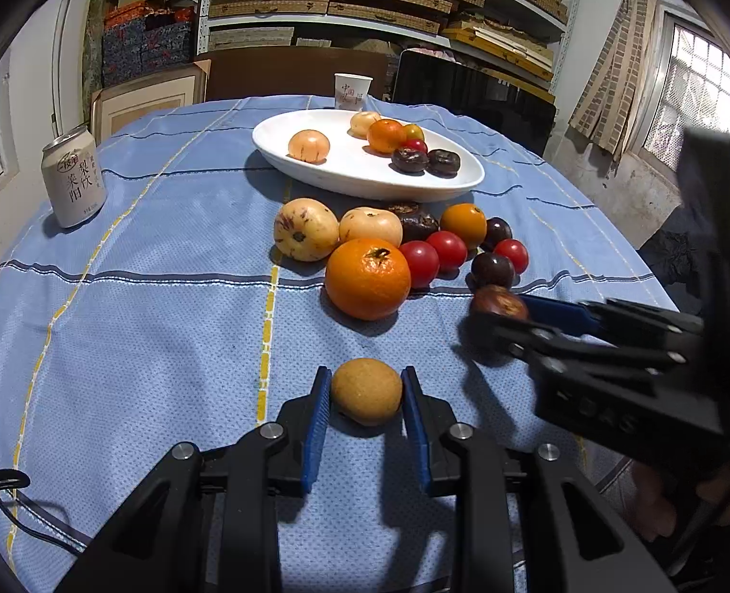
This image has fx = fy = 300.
Prompt: Compared with the surface at (164, 323), is the surface at (506, 236) closer to the camera? Write 1 for yes and 0 for no.
Response: 0

Prompt: Tell me the distance between the surface at (578, 448) and the surface at (350, 307). Report lengths in centimetres. A rough figure will do. Leave out the unit.
Response: 16

Prompt: Compute the depth of the surface at (186, 374) in camera coordinates. Report lengths in centimetres. A rough figure will do. Leave out the unit.
Response: 12

